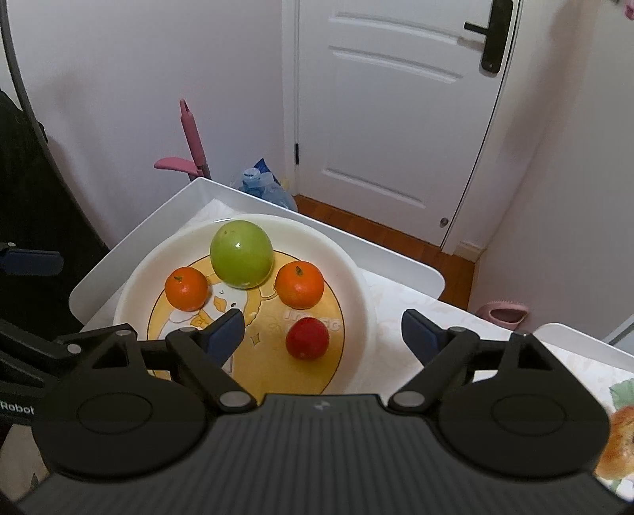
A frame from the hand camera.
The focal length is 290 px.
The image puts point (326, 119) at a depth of 1144 mm.
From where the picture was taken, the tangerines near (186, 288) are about 213 mm away.
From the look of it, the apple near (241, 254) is 219 mm from the camera.
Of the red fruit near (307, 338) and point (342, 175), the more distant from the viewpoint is point (342, 175).
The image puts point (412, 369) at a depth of 210 mm.
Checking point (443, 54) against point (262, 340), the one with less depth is point (262, 340).
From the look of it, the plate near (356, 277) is 228 mm from the camera.
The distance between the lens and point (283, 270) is 232 mm.
